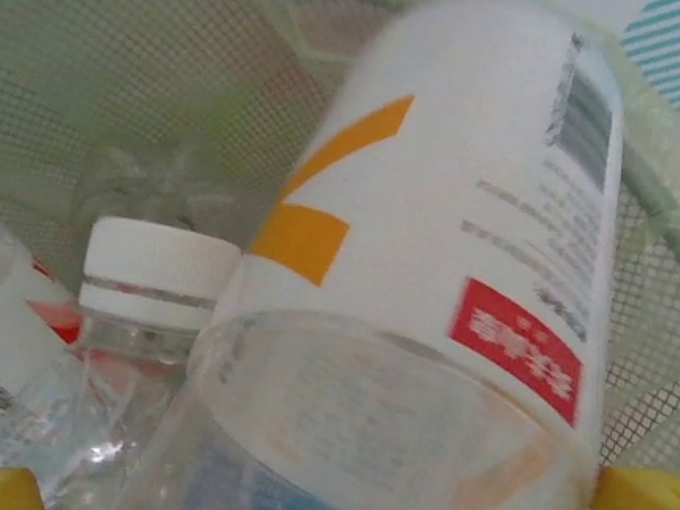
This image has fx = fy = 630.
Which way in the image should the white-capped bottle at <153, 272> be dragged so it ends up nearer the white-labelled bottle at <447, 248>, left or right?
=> Right.
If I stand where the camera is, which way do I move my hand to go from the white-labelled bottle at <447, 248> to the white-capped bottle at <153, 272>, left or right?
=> Left.
